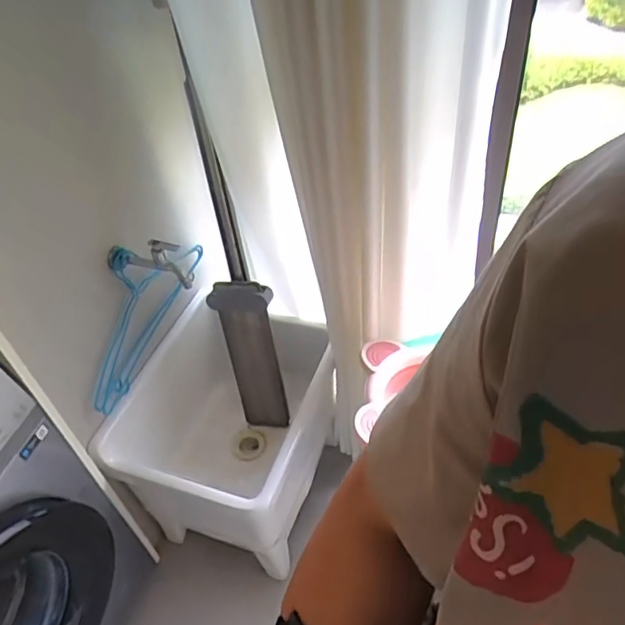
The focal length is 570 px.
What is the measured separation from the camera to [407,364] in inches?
44.75

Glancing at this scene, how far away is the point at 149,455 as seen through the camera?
122.2cm

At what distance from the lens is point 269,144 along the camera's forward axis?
1.097 meters

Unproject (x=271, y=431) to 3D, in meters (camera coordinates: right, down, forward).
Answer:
(-0.105, 0.304, 1.467)

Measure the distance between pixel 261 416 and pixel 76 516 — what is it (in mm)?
534

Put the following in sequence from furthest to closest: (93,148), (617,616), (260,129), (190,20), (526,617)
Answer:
(93,148), (260,129), (190,20), (526,617), (617,616)

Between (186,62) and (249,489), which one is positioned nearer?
(186,62)

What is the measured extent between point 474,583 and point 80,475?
3.375 ft

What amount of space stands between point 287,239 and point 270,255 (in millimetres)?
64

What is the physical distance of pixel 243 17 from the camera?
951 millimetres

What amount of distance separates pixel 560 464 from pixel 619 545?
0.097 feet

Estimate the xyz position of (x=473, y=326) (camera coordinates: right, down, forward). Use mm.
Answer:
(73, 6, 261)

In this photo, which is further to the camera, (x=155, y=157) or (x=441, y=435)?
(x=155, y=157)

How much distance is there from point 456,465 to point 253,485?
1.183 m

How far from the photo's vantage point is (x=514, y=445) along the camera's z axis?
204mm

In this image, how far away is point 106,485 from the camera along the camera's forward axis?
118.2 cm

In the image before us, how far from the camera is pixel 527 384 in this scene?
0.200 m

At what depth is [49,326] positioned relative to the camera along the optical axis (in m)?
1.107

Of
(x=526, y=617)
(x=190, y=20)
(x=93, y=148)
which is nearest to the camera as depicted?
(x=526, y=617)

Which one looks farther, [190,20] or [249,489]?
[249,489]

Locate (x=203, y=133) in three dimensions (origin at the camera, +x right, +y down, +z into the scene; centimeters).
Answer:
(-22.2, -36.5, 117.1)

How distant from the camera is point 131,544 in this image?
1359mm

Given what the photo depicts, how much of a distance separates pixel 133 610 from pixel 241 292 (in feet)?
2.513
